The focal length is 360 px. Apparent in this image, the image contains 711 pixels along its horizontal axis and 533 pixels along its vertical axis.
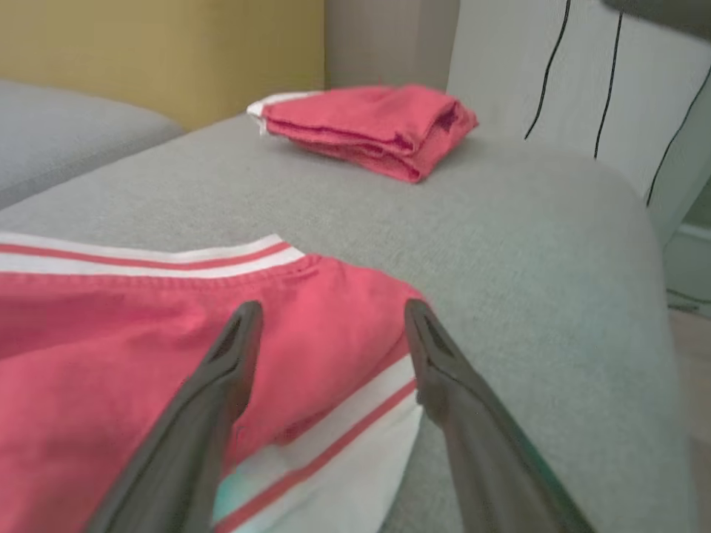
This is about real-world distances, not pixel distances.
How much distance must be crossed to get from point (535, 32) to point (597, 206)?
2.251ft

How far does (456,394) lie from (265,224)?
0.18m

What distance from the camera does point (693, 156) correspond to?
77.1cm

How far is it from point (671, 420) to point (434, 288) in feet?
0.39

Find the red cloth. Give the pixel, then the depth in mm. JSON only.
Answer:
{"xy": [42, 356], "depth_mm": 78}

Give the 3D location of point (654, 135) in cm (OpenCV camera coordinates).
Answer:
(63.8, -28.0, 80.1)

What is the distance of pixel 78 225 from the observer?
223 mm

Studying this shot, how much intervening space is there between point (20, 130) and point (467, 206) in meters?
0.58

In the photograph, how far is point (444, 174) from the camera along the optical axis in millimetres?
315

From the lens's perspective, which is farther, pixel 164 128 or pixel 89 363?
pixel 164 128

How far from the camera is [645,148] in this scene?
32.27 inches

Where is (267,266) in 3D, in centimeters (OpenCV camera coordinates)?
(-3.2, 0.0, 12.9)

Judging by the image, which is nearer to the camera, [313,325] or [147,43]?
[313,325]

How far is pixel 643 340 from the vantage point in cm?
19.5

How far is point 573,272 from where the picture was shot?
22.9 centimetres

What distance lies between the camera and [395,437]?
0.13 metres

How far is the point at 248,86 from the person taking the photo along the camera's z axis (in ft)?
1.95

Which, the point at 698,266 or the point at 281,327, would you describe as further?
the point at 698,266
